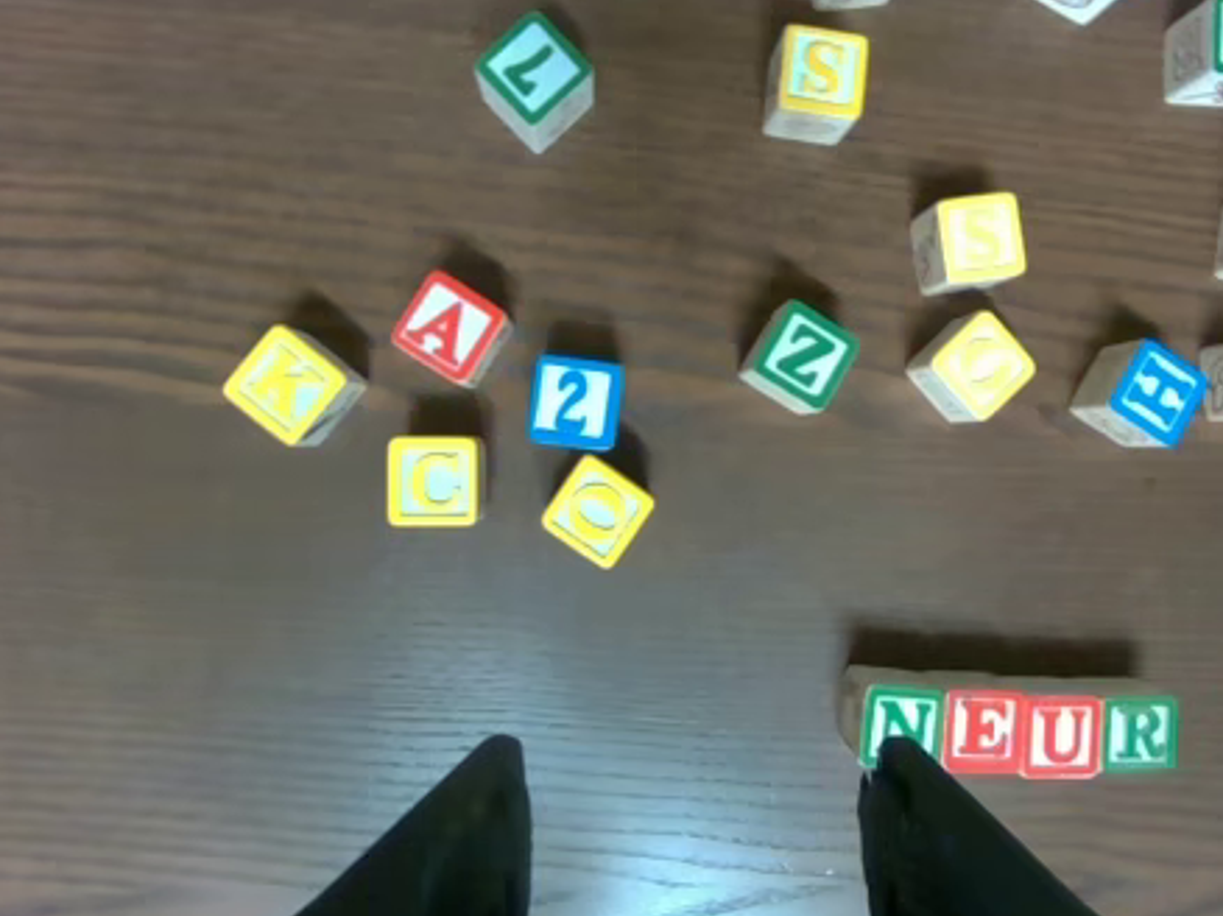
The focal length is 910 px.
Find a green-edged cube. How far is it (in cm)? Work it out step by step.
Pixel: (802, 356)
Opposite edges: (763, 335), (841, 384)
Apparent size = √((841 - 763)² + (384 - 335)²) = 92 px
Actual size ≈ 3.3 cm
Depth = focal length × actual size / apparent size = 910 × 3.3 / 92 = 32.6 cm
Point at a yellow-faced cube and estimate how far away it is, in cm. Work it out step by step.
Pixel: (598, 512)
Opposite edges: (572, 549), (622, 477)
Apparent size = √((622 - 572)² + (549 - 477)²) = 88 px
Actual size ≈ 3.0 cm
Depth = focal length × actual size / apparent size = 910 × 3.0 / 88 = 31.0 cm
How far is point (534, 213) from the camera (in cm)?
33.8
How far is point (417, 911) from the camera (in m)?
0.061
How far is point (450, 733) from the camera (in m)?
0.340
